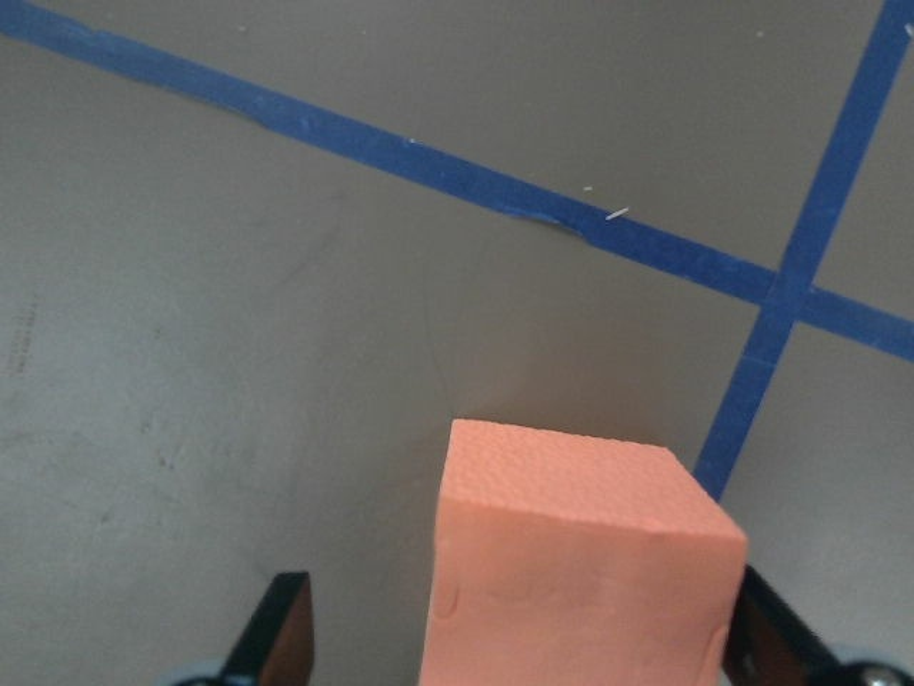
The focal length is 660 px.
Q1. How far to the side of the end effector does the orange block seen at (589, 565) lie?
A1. I'd say 1.2 cm right.

